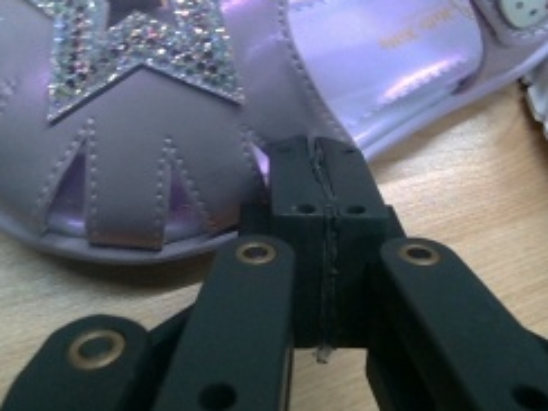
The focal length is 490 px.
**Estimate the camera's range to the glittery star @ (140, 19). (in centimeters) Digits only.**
9.9

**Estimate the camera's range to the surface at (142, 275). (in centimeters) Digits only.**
11.8

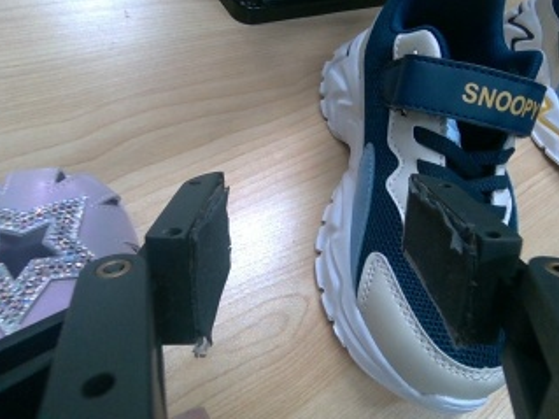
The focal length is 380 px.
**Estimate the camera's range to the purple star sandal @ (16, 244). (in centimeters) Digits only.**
11.6

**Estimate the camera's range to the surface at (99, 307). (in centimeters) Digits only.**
6.5

